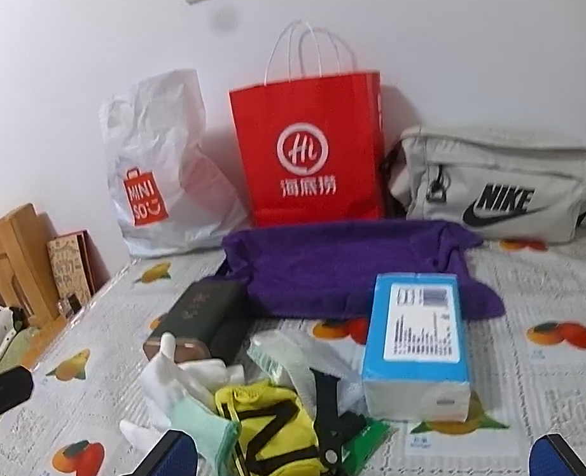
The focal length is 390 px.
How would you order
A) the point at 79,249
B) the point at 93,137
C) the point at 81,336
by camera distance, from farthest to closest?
the point at 79,249
the point at 93,137
the point at 81,336

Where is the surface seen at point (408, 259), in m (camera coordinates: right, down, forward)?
(0.169, 0.029, 0.562)

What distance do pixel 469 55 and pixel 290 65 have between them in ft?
1.069

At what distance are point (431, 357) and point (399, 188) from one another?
39.8cm

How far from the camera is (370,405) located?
0.307 metres

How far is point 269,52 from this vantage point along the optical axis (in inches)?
27.66

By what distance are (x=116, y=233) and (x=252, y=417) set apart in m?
0.814

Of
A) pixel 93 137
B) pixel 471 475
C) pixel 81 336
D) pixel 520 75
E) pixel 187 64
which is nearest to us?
pixel 471 475

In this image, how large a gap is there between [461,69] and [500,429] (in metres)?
0.610

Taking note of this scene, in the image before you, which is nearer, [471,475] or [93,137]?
[471,475]

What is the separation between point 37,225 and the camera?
3.213 feet

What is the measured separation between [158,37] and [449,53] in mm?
577

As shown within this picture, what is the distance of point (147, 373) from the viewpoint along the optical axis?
30.4cm

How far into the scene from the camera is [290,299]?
46.6cm

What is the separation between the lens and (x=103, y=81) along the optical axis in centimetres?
80.2

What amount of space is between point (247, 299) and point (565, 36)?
0.718 m

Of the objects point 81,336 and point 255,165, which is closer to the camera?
point 81,336

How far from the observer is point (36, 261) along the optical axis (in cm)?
97.2

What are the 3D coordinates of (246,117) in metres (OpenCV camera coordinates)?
(-0.083, -0.207, 0.647)

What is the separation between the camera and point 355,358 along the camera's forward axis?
398 mm

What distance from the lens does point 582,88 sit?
562mm

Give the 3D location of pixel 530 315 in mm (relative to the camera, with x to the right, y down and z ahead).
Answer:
(285, 85, 403)

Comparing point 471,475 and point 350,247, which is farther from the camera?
point 350,247
